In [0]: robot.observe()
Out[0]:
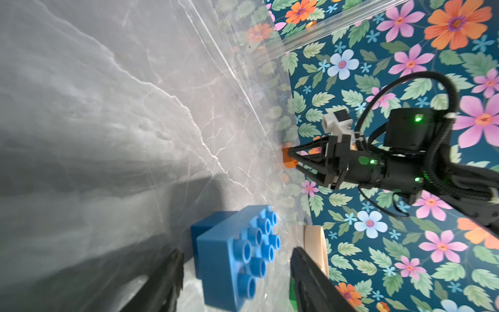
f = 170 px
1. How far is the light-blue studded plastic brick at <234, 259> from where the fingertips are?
0.019m
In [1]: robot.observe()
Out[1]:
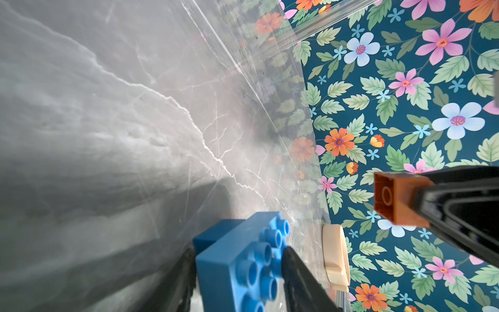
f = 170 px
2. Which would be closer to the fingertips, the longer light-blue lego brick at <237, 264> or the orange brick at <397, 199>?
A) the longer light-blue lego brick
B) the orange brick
A
